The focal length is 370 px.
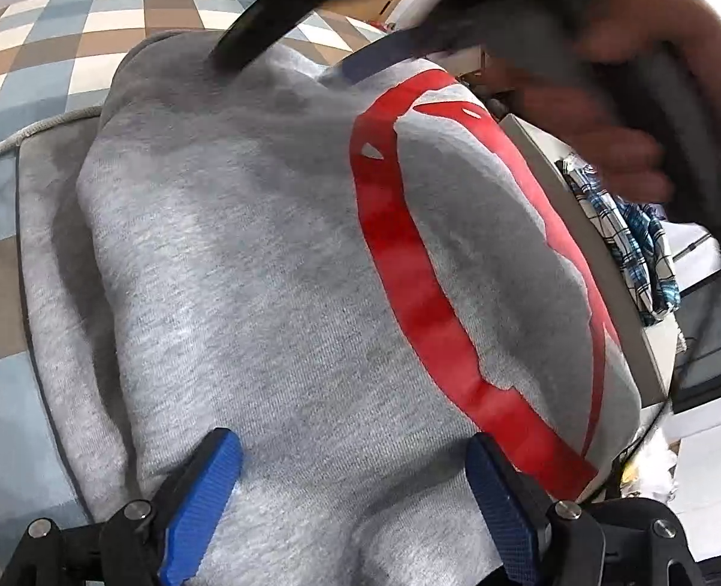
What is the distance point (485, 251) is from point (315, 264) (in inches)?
2.92

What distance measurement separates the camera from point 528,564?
58mm

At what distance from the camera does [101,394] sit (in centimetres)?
9.9

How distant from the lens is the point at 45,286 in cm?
10.4

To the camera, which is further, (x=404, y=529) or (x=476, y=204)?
(x=476, y=204)

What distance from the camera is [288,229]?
13.2cm

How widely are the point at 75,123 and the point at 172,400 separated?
0.169 meters

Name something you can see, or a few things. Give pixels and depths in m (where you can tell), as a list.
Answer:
- checked garment (633, 245)
- grey hoodie (262, 293): 0.118 m

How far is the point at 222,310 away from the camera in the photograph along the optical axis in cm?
11.0

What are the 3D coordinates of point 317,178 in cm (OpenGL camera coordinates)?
(-1.7, 4.7, -14.6)

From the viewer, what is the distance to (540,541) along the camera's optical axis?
0.194 feet

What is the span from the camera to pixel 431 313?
135 mm

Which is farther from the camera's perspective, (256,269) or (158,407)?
(256,269)

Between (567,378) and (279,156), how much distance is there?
0.509ft

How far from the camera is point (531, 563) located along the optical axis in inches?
2.23

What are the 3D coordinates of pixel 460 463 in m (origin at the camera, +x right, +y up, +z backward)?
(0.035, -0.058, -0.114)

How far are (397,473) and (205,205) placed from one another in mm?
112

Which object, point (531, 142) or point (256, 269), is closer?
point (256, 269)
